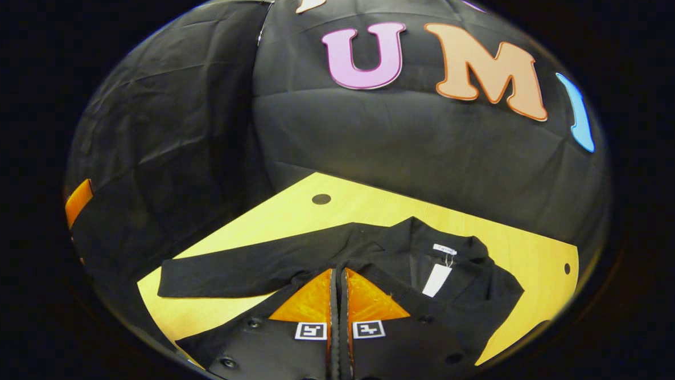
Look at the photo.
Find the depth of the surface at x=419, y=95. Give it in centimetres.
Depth: 44.0 centimetres.
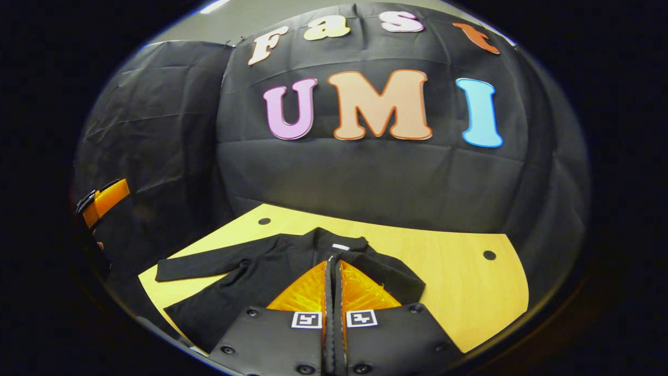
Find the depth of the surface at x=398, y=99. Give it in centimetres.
Depth: 53.3 centimetres.
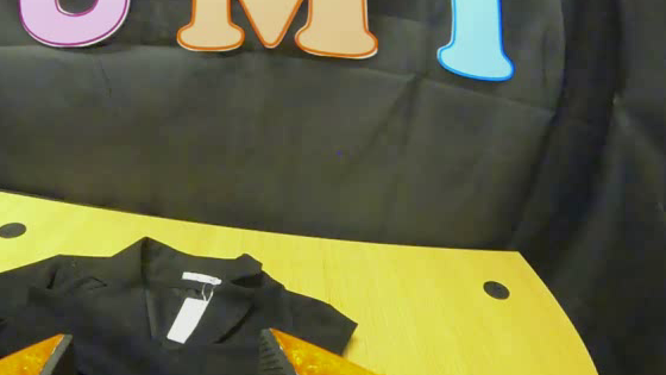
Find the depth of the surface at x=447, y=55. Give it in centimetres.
Depth: 69.8 centimetres.
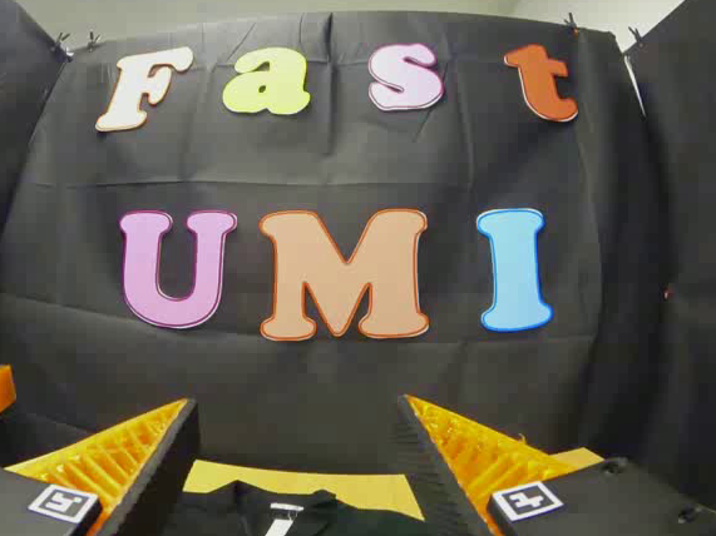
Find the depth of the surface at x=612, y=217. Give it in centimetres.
Depth: 88.8 centimetres.
